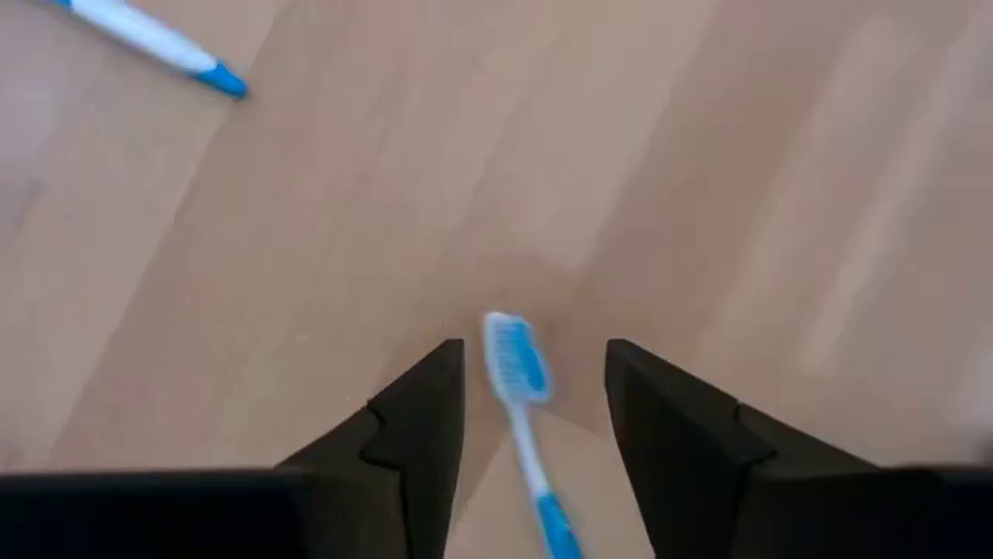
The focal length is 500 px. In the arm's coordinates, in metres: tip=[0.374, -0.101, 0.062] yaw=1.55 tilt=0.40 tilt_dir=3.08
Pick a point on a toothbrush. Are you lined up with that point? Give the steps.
Toothbrush: pixel (512, 356)
Going straight down, the gripper lands at: (520, 335)
Gap right in the image ~ -0.002 m
Gap up in the image ~ -0.007 m
Image right, in the arm's axes = (cos(yaw), sin(yaw)) = (cos(1.55), sin(1.55)) = (0.021, 1.000)
Image up, in the arm's axes = (-sin(yaw), cos(yaw)) = (-1.000, 0.021)
Move = gap right * image right + gap up * image up = -0.002 * (0.021, 1.000) + (-0.007) * (-1.000, 0.021) = (0.007, -0.002) m
New position = tip + move = (0.374, -0.101) + (0.007, -0.002) = (0.381, -0.103) m
Length of the move = sqrt(0.007**2 + (-0.002)**2) = 0.007 m
Lined up (within 0.02 m)? 0.007 < 0.02, so yes
